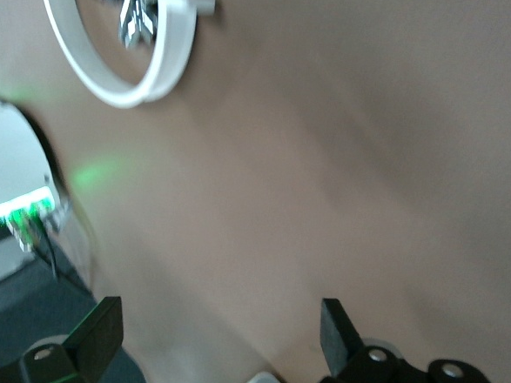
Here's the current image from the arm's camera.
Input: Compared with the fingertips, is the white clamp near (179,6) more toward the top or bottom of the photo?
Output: top
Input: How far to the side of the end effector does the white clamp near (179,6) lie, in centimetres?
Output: 2.6 cm to the left
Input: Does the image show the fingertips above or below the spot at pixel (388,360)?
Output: above
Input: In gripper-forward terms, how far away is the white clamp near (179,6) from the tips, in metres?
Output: 0.042 m
